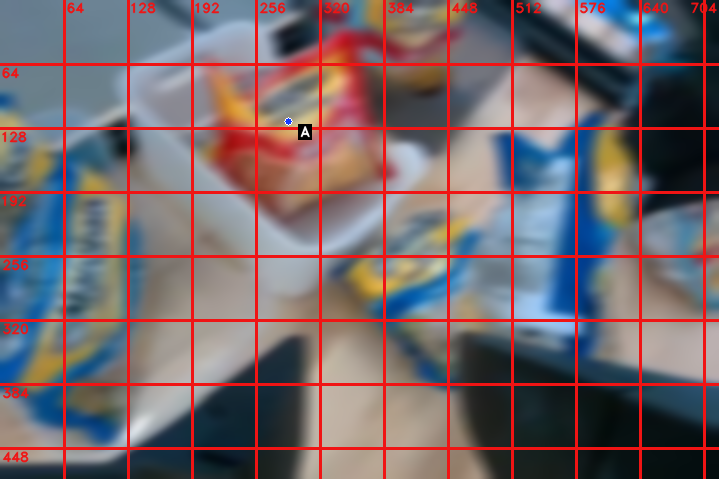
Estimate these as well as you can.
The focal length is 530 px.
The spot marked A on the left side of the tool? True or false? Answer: True.
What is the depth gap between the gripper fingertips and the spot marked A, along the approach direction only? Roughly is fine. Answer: Approximately 285 millimetres.
